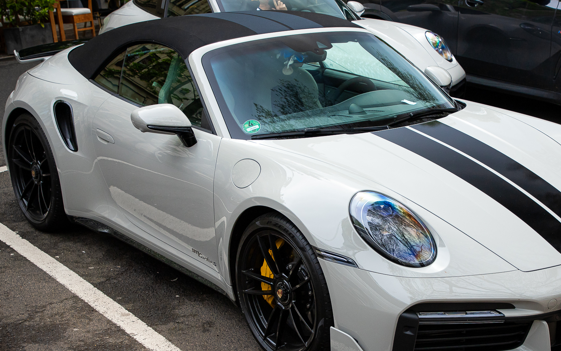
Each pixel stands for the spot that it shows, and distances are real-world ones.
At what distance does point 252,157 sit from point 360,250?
0.75 metres

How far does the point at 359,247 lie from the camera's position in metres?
2.82

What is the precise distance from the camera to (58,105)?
4.60 metres

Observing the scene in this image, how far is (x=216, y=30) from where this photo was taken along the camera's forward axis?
3.98 m

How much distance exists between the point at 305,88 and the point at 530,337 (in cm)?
163

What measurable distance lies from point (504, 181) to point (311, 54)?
1.25m

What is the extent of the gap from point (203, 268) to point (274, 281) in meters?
0.55

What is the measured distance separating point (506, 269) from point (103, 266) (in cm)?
251

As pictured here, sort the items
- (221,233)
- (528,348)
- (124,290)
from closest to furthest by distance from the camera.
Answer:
1. (528,348)
2. (221,233)
3. (124,290)

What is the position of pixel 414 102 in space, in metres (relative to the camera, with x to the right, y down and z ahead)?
(0.69, -0.37, 3.90)

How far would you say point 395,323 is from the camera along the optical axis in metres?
2.72

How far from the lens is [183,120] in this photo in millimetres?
3537

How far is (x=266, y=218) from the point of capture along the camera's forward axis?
3.18 meters

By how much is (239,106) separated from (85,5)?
12768mm

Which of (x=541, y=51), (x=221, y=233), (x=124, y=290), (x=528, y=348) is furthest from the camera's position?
(x=541, y=51)

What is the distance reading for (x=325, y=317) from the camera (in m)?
2.95

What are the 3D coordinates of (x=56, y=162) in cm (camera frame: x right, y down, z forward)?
(-130, -7, 459)

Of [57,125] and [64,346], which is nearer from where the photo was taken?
[64,346]

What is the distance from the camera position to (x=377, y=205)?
2941 millimetres

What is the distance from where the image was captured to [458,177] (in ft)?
10.4

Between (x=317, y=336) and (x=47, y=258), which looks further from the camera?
(x=47, y=258)

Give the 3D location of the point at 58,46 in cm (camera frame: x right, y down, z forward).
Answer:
(-163, -95, 584)

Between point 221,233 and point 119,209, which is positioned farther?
point 119,209
